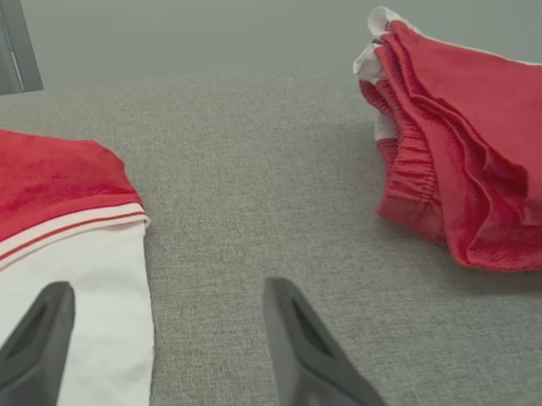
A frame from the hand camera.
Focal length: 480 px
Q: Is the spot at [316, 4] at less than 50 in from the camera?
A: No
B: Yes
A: B
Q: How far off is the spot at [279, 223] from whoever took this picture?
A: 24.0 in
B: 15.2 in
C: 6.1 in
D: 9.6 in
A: D
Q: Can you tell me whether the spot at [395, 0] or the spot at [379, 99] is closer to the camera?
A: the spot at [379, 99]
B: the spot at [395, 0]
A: A
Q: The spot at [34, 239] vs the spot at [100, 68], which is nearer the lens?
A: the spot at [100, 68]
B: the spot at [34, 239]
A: B
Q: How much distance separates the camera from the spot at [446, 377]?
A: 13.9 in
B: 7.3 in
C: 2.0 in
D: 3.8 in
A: B
